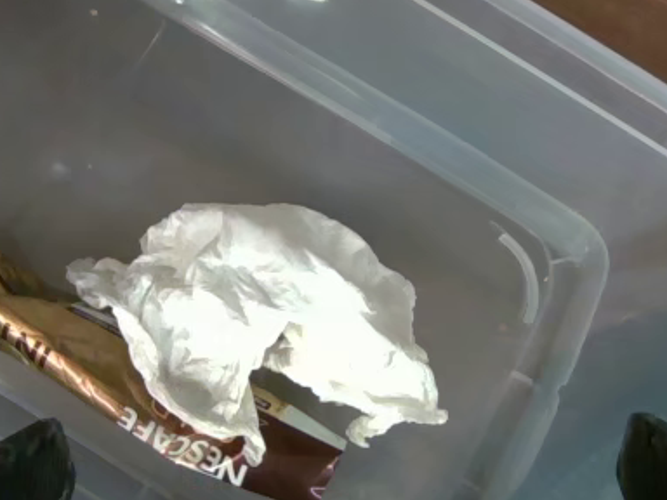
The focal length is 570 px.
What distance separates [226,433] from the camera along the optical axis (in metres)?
0.182

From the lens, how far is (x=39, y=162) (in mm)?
232

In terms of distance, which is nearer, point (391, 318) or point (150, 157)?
point (391, 318)

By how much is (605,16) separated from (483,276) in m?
0.152

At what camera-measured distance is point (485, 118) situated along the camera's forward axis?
0.681 ft

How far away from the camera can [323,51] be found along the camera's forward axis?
0.770 ft

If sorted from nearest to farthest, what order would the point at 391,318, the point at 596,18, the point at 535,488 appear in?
the point at 391,318 → the point at 535,488 → the point at 596,18

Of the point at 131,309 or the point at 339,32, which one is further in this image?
the point at 339,32

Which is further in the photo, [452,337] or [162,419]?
[452,337]

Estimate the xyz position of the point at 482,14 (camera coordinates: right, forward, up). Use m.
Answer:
(0.042, 0.158, 0.067)

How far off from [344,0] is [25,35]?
14.5 centimetres

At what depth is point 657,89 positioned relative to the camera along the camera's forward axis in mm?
149

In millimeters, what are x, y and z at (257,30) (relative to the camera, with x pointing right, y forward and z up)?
(-32, 244, 95)

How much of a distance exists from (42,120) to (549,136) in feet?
0.655

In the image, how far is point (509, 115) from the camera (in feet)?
0.632

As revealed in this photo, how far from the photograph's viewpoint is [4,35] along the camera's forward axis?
0.241 metres

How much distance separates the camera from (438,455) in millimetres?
221

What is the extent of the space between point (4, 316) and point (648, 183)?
214mm

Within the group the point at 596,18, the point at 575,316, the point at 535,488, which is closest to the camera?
the point at 535,488

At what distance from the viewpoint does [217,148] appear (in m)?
0.238

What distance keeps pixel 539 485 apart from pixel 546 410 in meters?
0.030

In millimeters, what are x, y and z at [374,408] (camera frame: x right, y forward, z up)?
(14, 189, -53)

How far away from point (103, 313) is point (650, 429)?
0.568 ft
